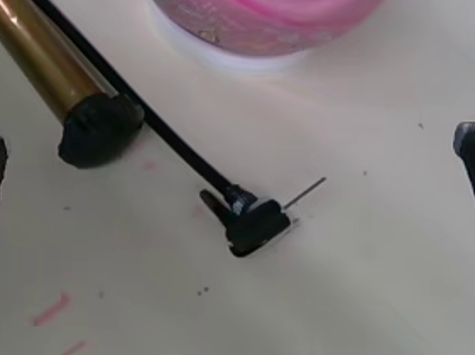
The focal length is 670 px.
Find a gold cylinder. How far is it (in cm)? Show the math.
Location: (51, 66)
Edge pixels: (9, 51), (48, 22)
Apparent span = √((48 − 9)² + (51 − 22)²) = 49 px
Actual span ≈ 2.7 cm
Depth = focal length × actual span / apparent span = 670 × 2.7 / 49 = 36.9 cm
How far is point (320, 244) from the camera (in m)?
0.329
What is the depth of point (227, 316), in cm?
30.0
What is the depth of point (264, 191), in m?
0.346
